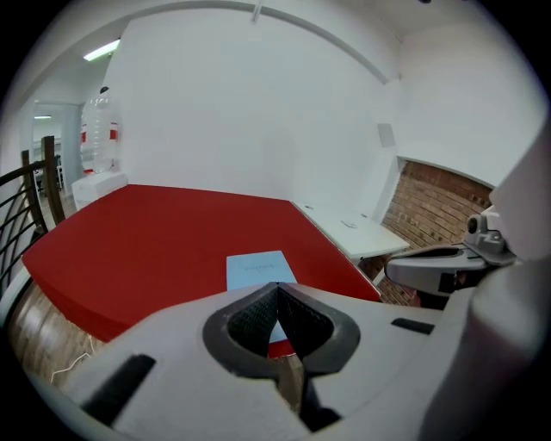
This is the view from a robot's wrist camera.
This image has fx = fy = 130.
The camera sees the notebook at (254, 269) at a depth of 310mm.
The depth of pixel (370, 156) is 976mm.
Pixel (298, 162) sits 866mm from the camera.
